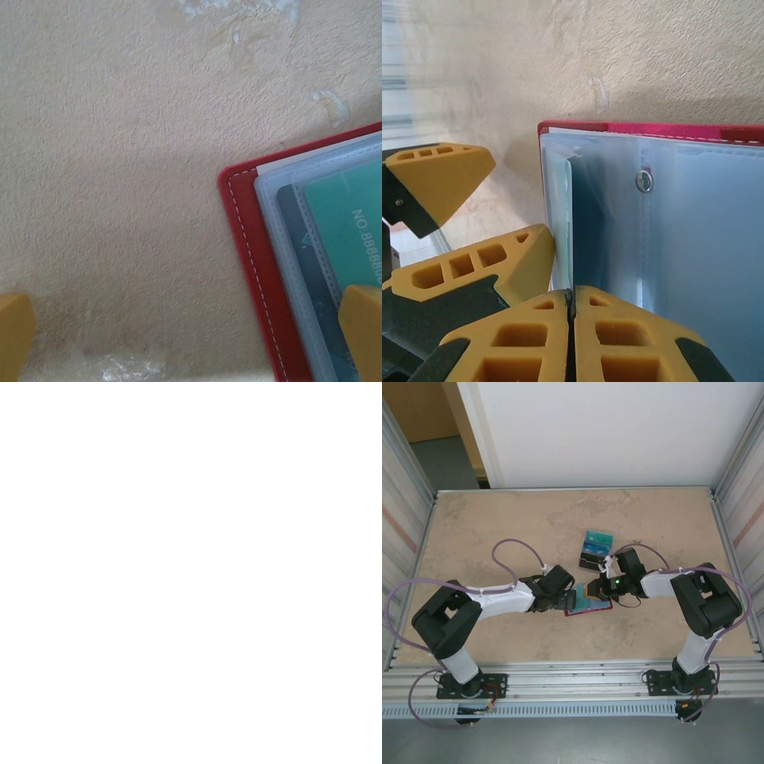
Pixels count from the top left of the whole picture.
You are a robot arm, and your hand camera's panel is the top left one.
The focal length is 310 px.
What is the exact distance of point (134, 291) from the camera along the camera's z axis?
0.101 meters

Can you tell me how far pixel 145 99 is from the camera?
102mm

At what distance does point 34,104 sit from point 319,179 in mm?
93

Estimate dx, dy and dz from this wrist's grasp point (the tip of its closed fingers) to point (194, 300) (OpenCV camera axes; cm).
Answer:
(0.3, 0.3, 0.9)

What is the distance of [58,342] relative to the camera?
0.099 m

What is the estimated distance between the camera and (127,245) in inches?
3.98

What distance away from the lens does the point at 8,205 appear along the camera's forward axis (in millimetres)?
97

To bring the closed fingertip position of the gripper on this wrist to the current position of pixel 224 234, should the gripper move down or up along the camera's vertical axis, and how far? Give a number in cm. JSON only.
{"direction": "up", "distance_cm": 1.9}

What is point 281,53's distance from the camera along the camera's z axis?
10.6 cm

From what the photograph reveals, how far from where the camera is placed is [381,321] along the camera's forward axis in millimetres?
77

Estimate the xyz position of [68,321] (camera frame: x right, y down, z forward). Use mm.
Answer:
(-40, 42, 99)

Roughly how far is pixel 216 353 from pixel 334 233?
0.180ft

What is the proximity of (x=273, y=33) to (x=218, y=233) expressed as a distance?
7.1cm

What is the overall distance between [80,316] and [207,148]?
0.227 feet

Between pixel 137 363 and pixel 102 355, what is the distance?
0.039 ft

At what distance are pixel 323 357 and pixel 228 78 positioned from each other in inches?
3.77

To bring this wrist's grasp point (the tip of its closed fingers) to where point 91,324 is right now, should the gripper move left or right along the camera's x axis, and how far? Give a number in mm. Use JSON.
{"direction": "left", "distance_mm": 30}

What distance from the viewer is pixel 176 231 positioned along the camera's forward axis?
103mm

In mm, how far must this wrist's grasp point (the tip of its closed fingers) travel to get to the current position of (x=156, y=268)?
15

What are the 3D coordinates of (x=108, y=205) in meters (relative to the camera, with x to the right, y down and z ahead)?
(-0.027, 0.005, 0.100)

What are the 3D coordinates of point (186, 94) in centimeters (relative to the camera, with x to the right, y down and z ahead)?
(-0.2, -3.2, 10.3)

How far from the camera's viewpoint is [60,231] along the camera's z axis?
99 mm
